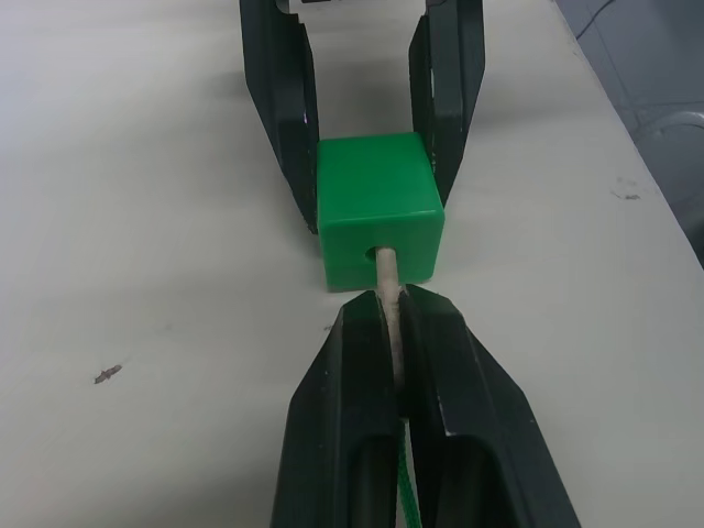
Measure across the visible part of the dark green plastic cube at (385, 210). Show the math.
Physical size ≈ 2.9 cm
Edges: (317, 217), (442, 205)
Apparent size = sqrt((442 - 317)^2 + (217 - 205)^2) = 126 px
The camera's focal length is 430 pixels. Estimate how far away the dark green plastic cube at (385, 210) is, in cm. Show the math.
Depth = focal length * physical size / apparent size = 430 * 2.9 / 126 = 9.9 cm
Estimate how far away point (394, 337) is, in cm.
9.4
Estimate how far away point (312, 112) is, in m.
0.12
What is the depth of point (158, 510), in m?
0.10
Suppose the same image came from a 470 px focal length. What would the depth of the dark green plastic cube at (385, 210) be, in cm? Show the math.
Depth = focal length * physical size / apparent size = 470 * 2.9 / 126 = 10.8 cm
